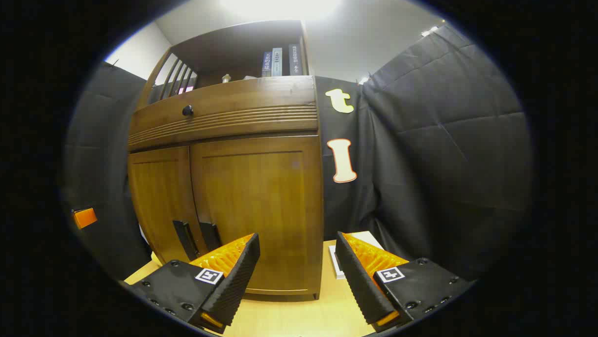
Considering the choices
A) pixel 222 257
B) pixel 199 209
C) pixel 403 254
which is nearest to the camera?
pixel 222 257

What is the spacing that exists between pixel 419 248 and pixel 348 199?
1.937 ft

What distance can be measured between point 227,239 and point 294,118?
0.317 metres

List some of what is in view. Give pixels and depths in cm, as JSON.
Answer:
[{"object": "handles", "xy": [208, 235], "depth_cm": 26.9}, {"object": "round knob", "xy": [187, 110], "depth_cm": 25.0}]

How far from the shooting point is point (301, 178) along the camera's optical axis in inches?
11.35

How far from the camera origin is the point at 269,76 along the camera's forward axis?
39.2cm

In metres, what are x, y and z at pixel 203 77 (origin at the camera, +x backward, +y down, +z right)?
(-0.609, -0.573, -0.527)

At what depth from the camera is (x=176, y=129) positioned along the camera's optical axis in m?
0.263

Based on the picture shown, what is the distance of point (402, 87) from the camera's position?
0.676 meters

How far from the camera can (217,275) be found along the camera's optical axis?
6.1 centimetres

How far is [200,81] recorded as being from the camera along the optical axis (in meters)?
0.611

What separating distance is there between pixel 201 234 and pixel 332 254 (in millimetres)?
571

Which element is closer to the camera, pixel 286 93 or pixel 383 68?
pixel 286 93

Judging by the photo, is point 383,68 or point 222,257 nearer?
point 222,257

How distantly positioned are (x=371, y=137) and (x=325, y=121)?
1.156ft

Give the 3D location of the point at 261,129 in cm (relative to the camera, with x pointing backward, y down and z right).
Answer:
(-28.1, -8.2, -7.1)

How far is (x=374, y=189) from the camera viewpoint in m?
0.954

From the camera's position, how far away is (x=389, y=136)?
34.29 inches
